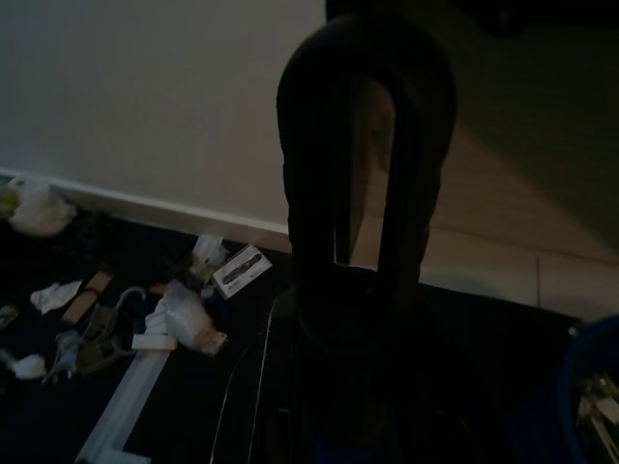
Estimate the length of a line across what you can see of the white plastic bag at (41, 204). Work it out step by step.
Actual size ≈ 12.8 cm
Endpoints: (41, 181), (41, 236)
Size in the image = 236 - 181 = 55 px
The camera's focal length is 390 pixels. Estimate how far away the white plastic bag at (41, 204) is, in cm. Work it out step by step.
Depth = focal length * actual size / size in the image = 390 * 12.8 / 55 = 90.8 cm
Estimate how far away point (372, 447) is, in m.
0.07
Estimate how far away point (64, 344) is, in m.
0.77
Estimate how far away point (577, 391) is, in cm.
53.8
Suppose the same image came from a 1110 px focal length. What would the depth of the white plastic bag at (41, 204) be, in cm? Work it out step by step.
Depth = focal length * actual size / size in the image = 1110 * 12.8 / 55 = 258.3 cm
